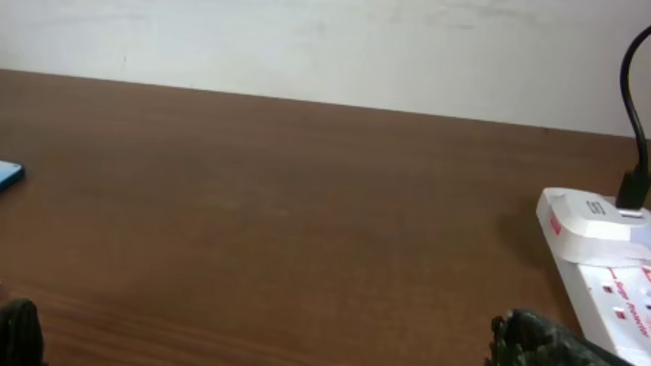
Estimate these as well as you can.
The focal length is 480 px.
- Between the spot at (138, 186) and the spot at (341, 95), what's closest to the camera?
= spot at (138, 186)
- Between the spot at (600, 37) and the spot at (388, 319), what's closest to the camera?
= spot at (388, 319)
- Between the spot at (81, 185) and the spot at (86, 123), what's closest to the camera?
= spot at (81, 185)
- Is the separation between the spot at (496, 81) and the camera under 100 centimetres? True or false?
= true
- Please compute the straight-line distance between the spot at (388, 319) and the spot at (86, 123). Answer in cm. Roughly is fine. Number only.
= 41
